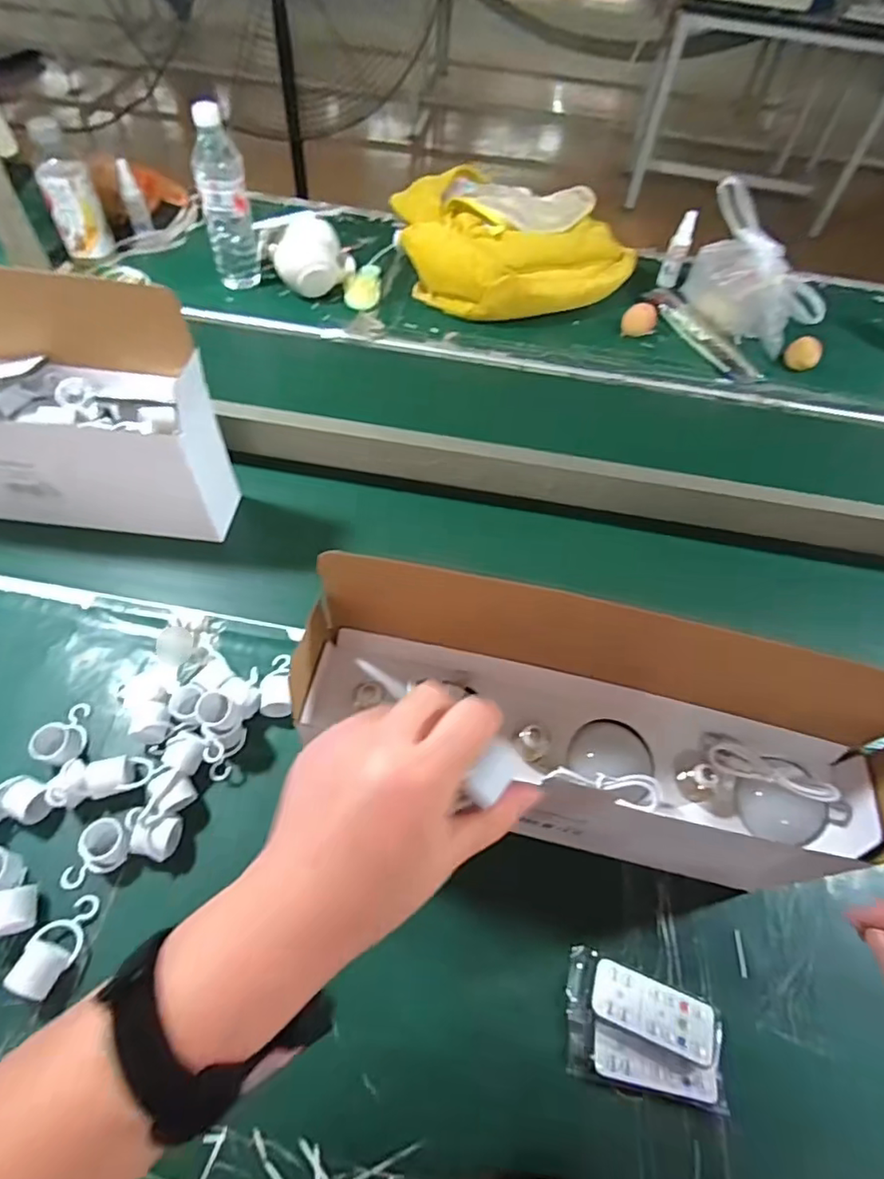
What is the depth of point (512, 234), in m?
0.912
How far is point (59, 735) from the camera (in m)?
0.480
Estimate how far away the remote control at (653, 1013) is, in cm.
41.0
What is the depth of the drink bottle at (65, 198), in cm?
87.0
